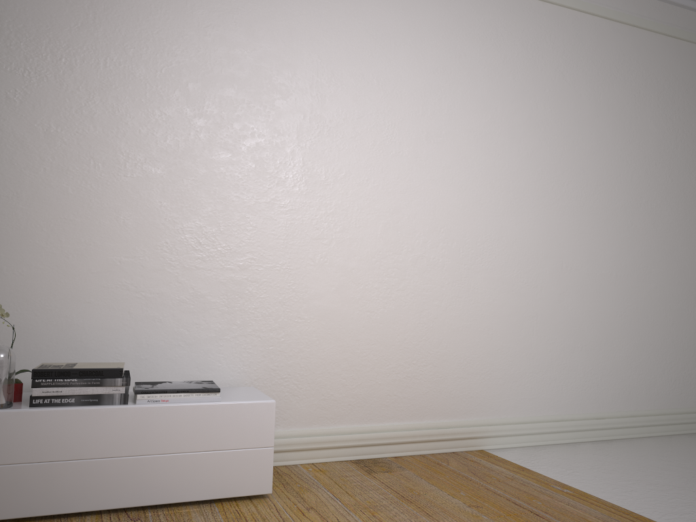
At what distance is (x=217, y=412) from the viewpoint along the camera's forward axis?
2534 mm

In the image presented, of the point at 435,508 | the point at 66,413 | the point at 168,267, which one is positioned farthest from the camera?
the point at 168,267

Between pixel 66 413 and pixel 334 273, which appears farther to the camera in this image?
pixel 334 273

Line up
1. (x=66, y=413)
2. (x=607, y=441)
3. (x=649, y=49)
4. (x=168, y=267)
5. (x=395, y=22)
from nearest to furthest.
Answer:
1. (x=66, y=413)
2. (x=168, y=267)
3. (x=395, y=22)
4. (x=607, y=441)
5. (x=649, y=49)

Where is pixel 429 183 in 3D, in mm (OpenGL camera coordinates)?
(346, 469, -3601)

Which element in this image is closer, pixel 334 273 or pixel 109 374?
pixel 109 374

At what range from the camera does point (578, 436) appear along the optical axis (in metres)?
3.92

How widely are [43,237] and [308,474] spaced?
1692mm

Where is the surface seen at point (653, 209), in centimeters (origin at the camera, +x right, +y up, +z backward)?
(202, 38, -431)

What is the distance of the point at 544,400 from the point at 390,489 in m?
1.46

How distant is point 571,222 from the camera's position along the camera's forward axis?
401 centimetres

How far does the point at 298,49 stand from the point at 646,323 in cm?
297

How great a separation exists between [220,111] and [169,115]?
26 centimetres

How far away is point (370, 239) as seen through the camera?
343cm

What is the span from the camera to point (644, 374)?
4.19 m

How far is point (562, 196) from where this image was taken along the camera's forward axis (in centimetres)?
399

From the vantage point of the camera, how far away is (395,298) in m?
3.47

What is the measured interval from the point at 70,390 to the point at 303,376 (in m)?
1.20

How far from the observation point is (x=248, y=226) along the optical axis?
316cm

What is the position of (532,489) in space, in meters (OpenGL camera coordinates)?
(0.77, -1.09, -2.88)

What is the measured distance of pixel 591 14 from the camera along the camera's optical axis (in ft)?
13.7

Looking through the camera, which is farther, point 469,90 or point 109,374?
point 469,90

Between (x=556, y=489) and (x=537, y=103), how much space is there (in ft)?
7.83
